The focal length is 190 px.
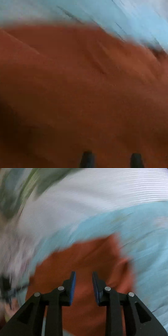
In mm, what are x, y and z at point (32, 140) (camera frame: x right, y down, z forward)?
(-46, 47, 158)

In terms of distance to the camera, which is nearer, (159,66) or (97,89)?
(97,89)

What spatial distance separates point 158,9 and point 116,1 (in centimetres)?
14.3

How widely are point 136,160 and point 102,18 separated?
0.283 meters

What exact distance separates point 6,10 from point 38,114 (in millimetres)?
173

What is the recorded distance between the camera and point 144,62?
0.288 metres

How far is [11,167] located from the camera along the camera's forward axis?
0.142 metres

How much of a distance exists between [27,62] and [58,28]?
8.8cm

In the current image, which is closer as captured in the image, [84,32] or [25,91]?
[25,91]

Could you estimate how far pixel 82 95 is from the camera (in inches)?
7.08

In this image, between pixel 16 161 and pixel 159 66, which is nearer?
pixel 16 161

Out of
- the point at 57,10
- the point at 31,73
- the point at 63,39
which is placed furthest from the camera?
the point at 57,10

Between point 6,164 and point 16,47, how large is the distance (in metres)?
0.109

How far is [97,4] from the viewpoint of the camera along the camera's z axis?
0.348m

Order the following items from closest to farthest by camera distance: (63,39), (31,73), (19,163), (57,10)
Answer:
1. (19,163)
2. (31,73)
3. (63,39)
4. (57,10)

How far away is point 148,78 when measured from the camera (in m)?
0.266

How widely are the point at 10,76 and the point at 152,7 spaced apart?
419mm

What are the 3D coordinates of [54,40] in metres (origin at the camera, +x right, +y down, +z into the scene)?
(-0.037, -0.054, 0.230)

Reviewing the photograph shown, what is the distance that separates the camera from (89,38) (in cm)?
25.6

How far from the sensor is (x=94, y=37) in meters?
0.263

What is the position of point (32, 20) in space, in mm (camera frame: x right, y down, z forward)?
(-75, -92, 256)

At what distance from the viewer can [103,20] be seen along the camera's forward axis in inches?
12.81

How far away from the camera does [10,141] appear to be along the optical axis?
0.506 ft
